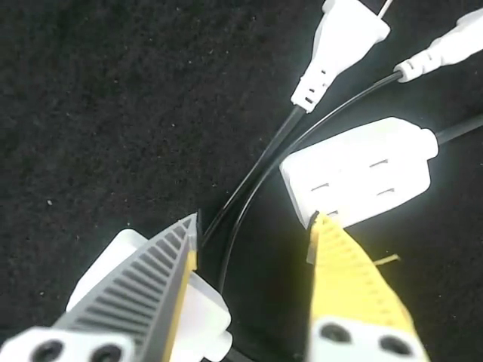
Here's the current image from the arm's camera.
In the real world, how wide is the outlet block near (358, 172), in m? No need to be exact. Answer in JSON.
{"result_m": 0.03}
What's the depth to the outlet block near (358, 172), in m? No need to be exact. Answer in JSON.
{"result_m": 0.12}
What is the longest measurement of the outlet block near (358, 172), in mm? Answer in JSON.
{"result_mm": 59}
